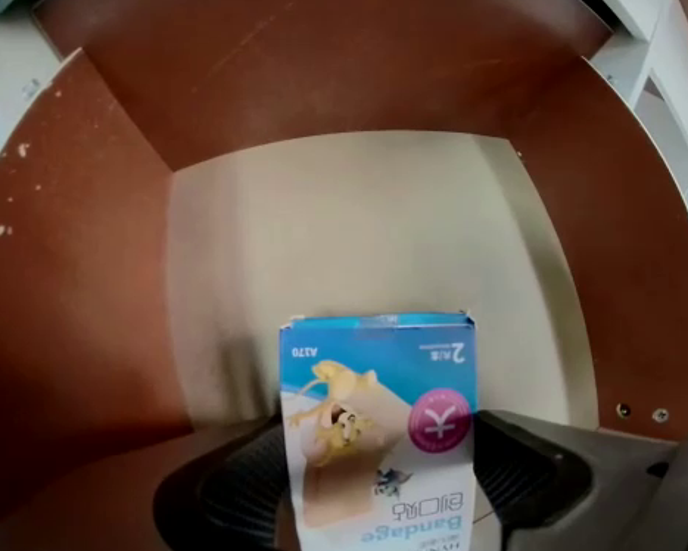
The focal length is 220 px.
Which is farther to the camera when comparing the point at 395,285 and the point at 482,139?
the point at 482,139

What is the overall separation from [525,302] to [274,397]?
5.87 inches

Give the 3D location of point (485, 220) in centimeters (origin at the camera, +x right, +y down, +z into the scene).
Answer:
(8.8, -3.8, 12.3)

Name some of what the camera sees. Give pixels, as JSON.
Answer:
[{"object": "drawer", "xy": [64, 277]}]

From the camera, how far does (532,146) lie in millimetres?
126

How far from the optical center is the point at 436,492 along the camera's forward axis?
0.062 meters

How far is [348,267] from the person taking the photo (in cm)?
11.5

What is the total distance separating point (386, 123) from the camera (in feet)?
0.469

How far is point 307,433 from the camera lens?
0.249ft

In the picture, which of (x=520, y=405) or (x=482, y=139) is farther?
(x=482, y=139)

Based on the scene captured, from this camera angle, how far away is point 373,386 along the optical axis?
0.256 ft

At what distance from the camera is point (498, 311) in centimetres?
10.4

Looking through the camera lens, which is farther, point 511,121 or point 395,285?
point 511,121

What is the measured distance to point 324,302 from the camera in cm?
10.9

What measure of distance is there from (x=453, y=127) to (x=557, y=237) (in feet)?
0.380

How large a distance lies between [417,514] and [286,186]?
0.184 m

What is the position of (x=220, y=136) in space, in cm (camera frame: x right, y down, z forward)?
(-8.1, -9.0, 12.9)

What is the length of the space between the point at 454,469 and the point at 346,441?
50 mm
